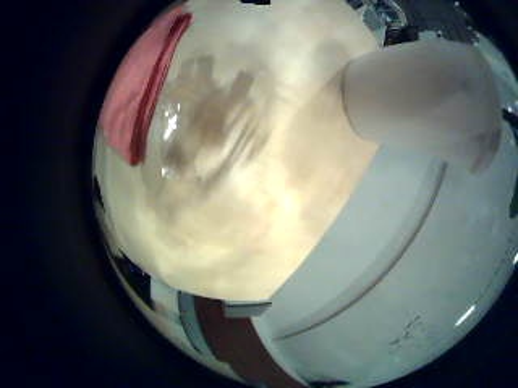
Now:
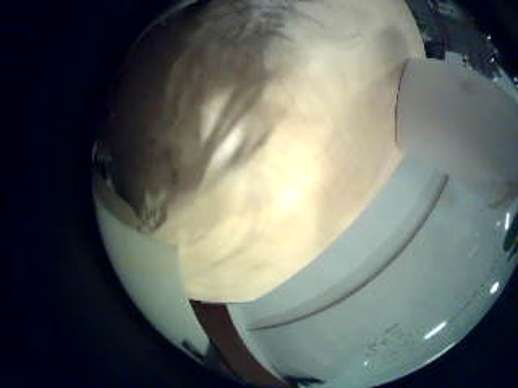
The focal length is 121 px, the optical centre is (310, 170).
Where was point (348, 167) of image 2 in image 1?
[311, 161]
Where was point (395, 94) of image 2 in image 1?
[340, 96]
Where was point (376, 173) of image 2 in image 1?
[347, 164]
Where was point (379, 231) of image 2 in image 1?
[388, 224]
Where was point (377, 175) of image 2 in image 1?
[350, 165]
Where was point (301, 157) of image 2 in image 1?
[269, 159]
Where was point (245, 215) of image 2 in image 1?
[242, 200]
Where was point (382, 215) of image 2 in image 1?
[389, 207]
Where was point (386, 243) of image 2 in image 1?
[396, 234]
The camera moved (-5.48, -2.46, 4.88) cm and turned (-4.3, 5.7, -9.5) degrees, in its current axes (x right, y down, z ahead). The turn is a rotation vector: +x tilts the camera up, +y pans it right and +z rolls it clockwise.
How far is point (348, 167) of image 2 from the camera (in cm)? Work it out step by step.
Match in image 1: (311, 161)
Lens distortion: small
With the camera's turn undone = (311, 161) rotated by (4.3, -5.7, 9.5) degrees = (301, 151)
Disparity in x = 301 − 348 = -47 px
Pixels from centre = 301 − 310 = -9 px
Depth = (focal length × move right − pixels from centre × move ahead) ÷ disparity = (121 × (-5.48) − (-9) × 4.88) ÷ (-47) = (-663.08 − (-43.92)) ÷ (-47) = -619.16 ÷ (-47) = 13.2 cm
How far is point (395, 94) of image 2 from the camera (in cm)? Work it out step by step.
Match in image 1: (340, 96)
Lens distortion: too large to triangulate
Estimated depth ≈ 11.7 cm
